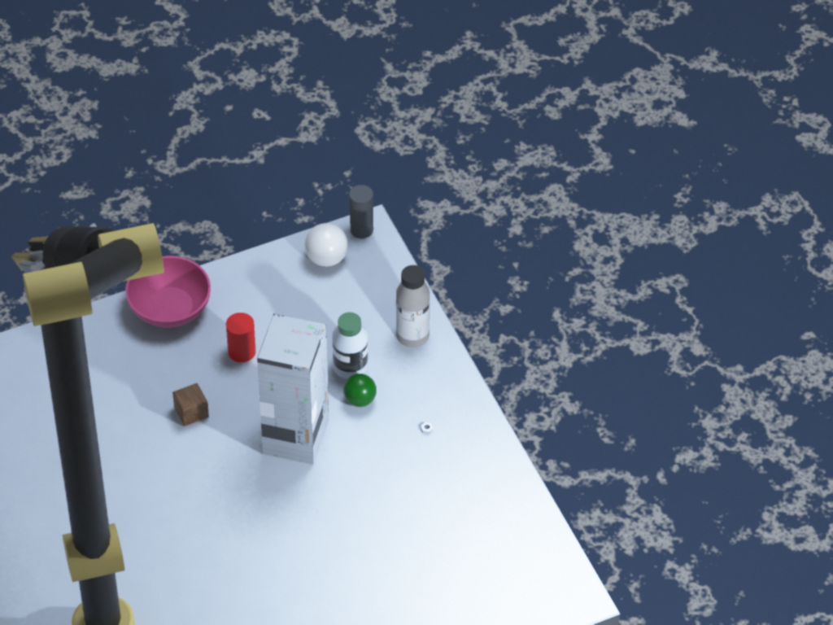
The ball located at (359, 390) is at a depth of 392 cm.
In camera coordinates, the bottle located at (350, 346) has a depth of 393 cm.
The cube located at (190, 404) appears at a camera distance of 391 cm.
Comparing how far pixel (75, 210) and the cylinder located at (241, 337) are from the camera, the nearer is the cylinder located at (241, 337).
The distance from the camera to pixel (67, 275) is 321 cm.
The direct distance between the cube located at (190, 404) and the ball located at (359, 390) works out to 21 cm.
Pixel (85, 245) appears at a camera distance of 347 cm.
